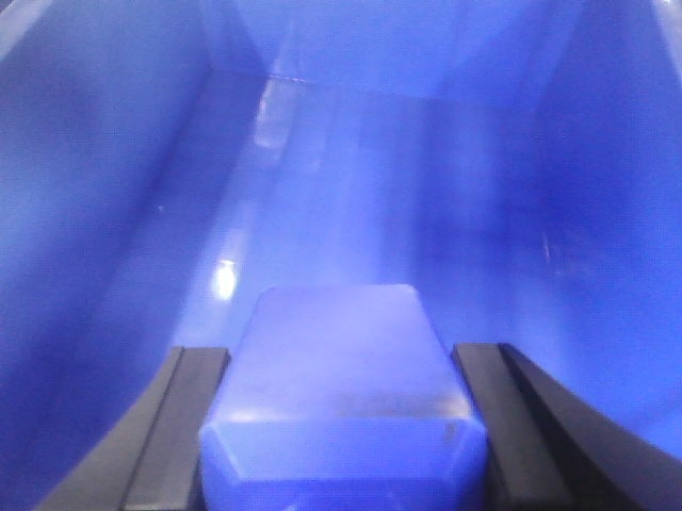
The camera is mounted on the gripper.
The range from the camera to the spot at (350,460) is 74 millimetres.
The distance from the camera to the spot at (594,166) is 353 millimetres.
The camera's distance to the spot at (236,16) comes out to 464 millimetres.
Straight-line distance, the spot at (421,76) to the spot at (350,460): 456 millimetres.
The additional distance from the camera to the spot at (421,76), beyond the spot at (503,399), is 398 millimetres.
